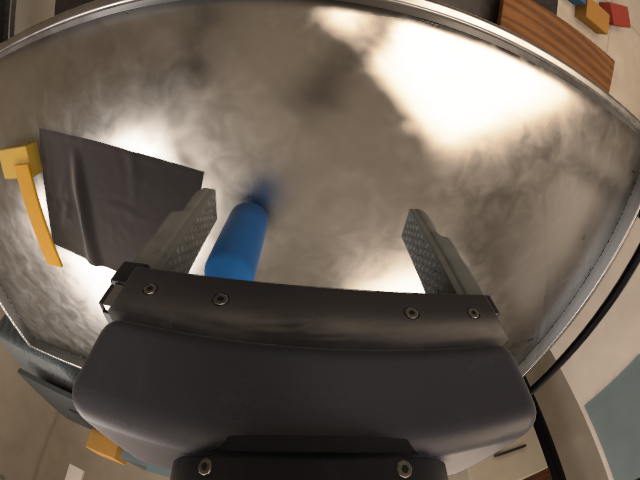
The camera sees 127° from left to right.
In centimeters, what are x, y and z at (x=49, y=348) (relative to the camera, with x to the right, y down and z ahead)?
(-110.7, 44.4, 75.1)

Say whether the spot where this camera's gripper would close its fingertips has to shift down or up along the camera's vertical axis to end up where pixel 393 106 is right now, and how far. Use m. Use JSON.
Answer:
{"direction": "up", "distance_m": 0.178}

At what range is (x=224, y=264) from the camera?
13.06 inches

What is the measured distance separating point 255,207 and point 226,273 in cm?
15.4

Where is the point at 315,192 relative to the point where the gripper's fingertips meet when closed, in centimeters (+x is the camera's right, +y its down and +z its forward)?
(-0.3, -6.0, 29.2)

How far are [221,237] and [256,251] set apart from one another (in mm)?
52

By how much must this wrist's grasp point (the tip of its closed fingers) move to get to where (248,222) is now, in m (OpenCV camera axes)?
(-0.099, -0.010, 0.246)

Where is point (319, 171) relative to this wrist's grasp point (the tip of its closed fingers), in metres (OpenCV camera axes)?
(0.004, -0.090, 0.273)

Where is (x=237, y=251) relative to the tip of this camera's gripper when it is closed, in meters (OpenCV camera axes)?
(-0.098, 0.030, 0.186)

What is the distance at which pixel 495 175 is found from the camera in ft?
1.430

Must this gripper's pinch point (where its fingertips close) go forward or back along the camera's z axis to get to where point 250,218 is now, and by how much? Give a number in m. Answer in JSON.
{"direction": "forward", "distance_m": 0.256}

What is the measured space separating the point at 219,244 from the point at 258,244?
0.058m

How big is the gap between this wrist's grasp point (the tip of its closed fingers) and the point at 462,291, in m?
0.092

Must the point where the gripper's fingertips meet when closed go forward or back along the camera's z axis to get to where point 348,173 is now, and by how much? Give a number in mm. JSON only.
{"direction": "forward", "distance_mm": 275}

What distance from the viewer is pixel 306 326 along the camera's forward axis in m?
0.066

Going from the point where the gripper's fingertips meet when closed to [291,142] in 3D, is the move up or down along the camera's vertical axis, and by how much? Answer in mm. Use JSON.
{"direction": "up", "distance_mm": 129}

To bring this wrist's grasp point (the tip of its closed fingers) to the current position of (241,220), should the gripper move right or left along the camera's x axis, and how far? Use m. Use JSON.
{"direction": "left", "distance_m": 0.109}

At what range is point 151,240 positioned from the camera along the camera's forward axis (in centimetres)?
10.6

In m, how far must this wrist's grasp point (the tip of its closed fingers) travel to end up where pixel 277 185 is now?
0.299

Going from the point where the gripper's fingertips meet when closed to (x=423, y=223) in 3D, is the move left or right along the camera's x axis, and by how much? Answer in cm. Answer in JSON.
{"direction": "right", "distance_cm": 6.0}
